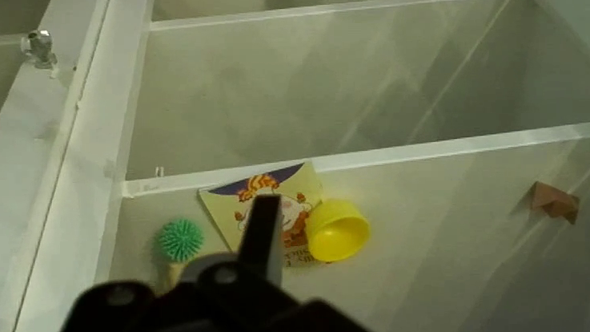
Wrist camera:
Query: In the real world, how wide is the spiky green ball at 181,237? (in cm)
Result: Roughly 4.1 centimetres
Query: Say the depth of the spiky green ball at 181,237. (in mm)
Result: Roughly 520 millimetres
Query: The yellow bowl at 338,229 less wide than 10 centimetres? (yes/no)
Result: Yes
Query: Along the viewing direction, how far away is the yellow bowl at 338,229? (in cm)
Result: Roughly 53.6 centimetres
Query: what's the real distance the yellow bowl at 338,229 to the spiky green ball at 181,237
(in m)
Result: Roughly 0.140 metres
